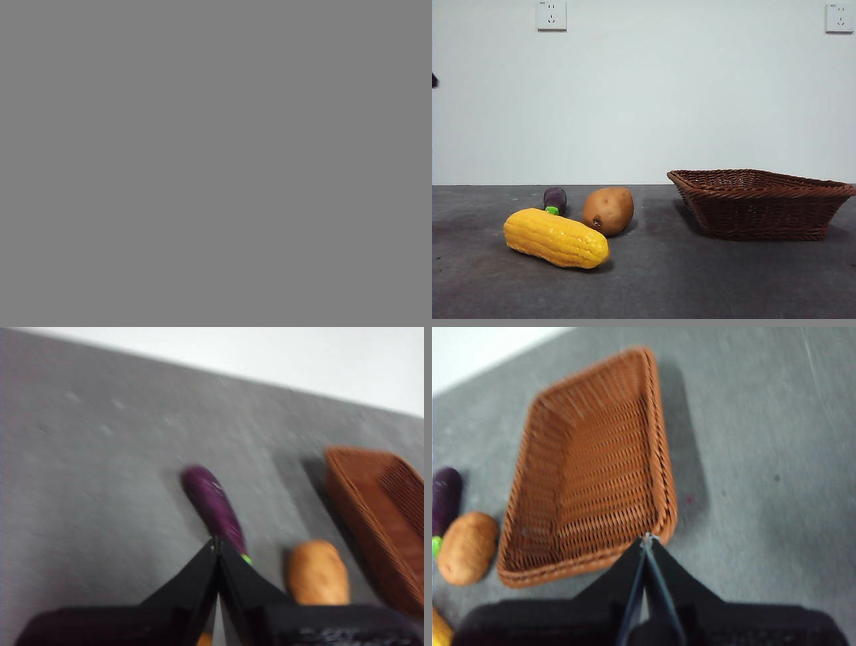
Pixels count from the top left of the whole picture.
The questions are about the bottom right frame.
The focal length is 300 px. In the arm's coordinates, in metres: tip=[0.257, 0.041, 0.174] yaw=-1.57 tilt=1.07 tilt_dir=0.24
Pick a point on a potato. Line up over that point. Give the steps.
Potato: at (468, 547)
Going straight down, the gripper lands at: (723, 622)
Error right in the image ~ -0.277 m
Error up in the image ~ 0.095 m
Image right, in the arm's axes = (cos(yaw), sin(yaw)) = (cos(-1.57), sin(-1.57)) = (0.001, -1.000)
Image up, in the arm's axes = (-sin(yaw), cos(yaw)) = (1.000, 0.001)
Move = error right * image right + error up * image up = -0.277 * (0.001, -1.000) + 0.095 * (1.000, 0.001) = (0.095, 0.277) m
New position = tip + move = (0.257, 0.041) + (0.095, 0.277) = (0.352, 0.318) m
Length of the move = sqrt(0.095**2 + 0.277**2) = 0.293 m
Lined up already (within 0.02 m)? 0.293 >= 0.02, so no
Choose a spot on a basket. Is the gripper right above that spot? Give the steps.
Basket: at (591, 469)
Going straight down, the gripper lands at: (723, 622)
Error right in the image ~ -0.140 m
Error up in the image ~ 0.193 m
Image right, in the arm's axes = (cos(yaw), sin(yaw)) = (cos(-1.57), sin(-1.57)) = (0.001, -1.000)
Image up, in the arm's axes = (-sin(yaw), cos(yaw)) = (1.000, 0.001)
Move = error right * image right + error up * image up = -0.140 * (0.001, -1.000) + 0.193 * (1.000, 0.001) = (0.193, 0.140) m
New position = tip + move = (0.257, 0.041) + (0.193, 0.140) = (0.450, 0.181) m
Length of the move = sqrt(0.193**2 + 0.140**2) = 0.238 m
Lined up (within 0.02 m)? 0.238 >= 0.02, so no
